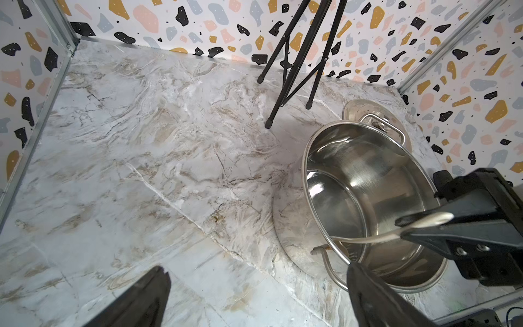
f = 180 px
Lateral shift needed to align the end effector with the steel stockpot seen at (353,169)?
Answer:
22.9 cm to the right
how far do I still have to push forward to be even with the steel stockpot seen at (353,169)
Answer:
32.9 cm
